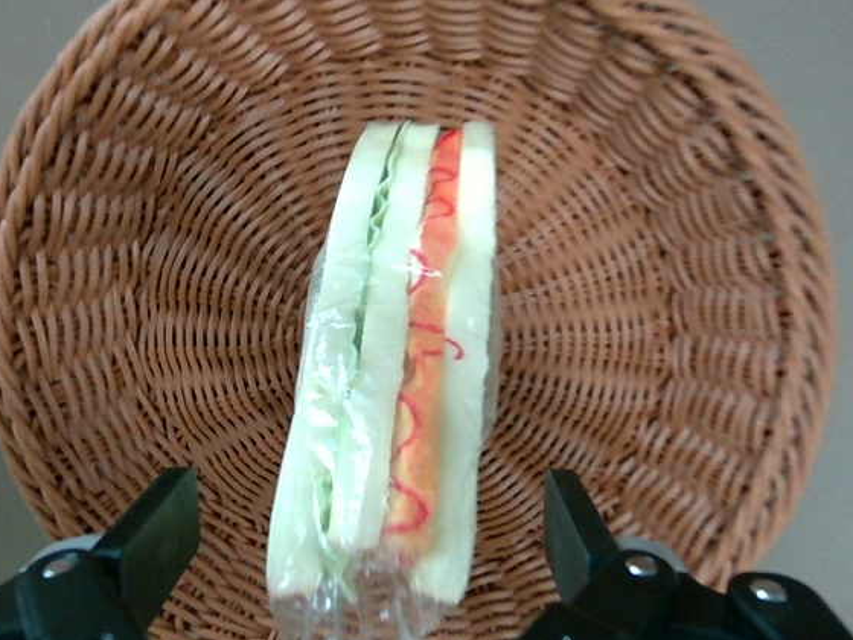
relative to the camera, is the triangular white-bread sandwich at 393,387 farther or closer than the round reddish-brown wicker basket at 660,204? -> closer
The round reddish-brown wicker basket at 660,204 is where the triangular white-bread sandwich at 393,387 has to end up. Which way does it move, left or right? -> right
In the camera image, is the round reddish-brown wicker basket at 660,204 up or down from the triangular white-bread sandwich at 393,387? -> up
